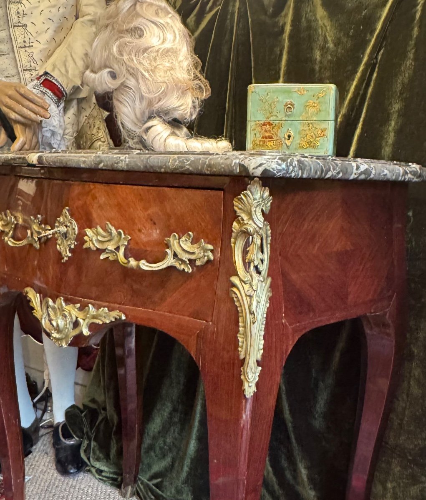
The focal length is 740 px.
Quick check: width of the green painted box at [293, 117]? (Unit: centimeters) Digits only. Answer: 17
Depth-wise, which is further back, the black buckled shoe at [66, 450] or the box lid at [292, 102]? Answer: black buckled shoe
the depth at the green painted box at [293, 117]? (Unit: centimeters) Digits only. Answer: 140
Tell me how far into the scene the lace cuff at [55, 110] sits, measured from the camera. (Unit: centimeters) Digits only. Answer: 172
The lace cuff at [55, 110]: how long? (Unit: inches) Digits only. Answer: 7
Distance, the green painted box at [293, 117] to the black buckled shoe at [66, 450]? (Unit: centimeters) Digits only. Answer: 109
